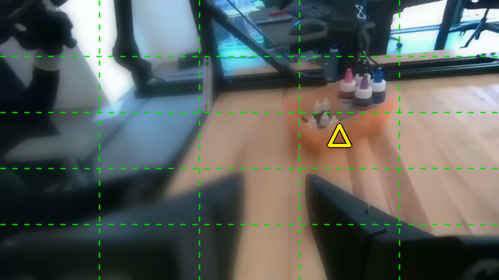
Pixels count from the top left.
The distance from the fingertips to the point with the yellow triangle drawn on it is 37.3 cm.
